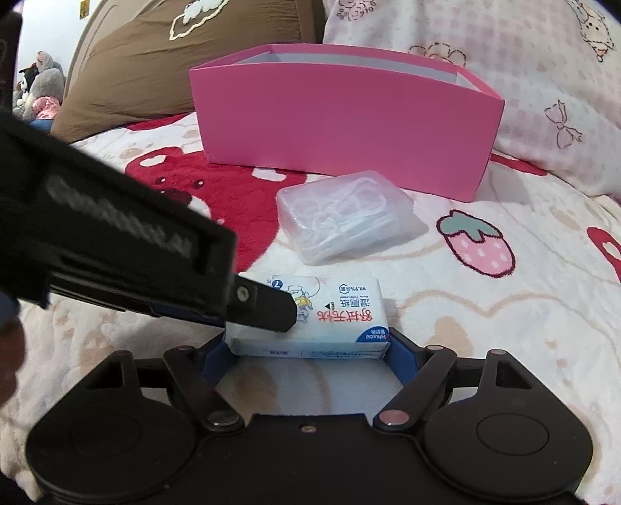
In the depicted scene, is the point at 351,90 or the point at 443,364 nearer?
the point at 443,364

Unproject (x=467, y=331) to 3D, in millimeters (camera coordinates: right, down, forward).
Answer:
(82, 32, 132)

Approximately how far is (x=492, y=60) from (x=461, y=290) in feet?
1.108

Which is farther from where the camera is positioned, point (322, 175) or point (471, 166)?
point (322, 175)

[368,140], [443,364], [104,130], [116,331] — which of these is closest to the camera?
[443,364]

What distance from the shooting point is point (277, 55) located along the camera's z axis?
30.8 centimetres

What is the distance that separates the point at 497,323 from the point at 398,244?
82mm

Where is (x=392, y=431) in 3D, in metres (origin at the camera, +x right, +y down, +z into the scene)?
(0.018, 0.035, 0.054)

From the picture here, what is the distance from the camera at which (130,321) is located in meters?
0.137

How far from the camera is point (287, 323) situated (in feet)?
0.353

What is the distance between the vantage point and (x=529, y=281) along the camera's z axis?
14.9 centimetres

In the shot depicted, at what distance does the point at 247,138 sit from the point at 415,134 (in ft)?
0.462

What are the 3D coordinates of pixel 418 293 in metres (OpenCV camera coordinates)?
(0.061, 0.013, 0.153)

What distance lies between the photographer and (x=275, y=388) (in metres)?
0.117

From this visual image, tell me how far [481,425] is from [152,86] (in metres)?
0.532

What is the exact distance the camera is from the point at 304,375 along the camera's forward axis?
119mm

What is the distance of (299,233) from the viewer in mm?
171

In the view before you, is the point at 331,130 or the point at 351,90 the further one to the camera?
the point at 331,130

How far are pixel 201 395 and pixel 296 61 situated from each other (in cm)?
39.1

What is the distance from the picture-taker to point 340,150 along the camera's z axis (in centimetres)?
21.8

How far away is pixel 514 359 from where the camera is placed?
0.074 m

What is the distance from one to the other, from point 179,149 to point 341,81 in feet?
0.687

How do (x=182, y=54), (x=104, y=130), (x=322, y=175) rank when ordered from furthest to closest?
(x=104, y=130) > (x=182, y=54) > (x=322, y=175)
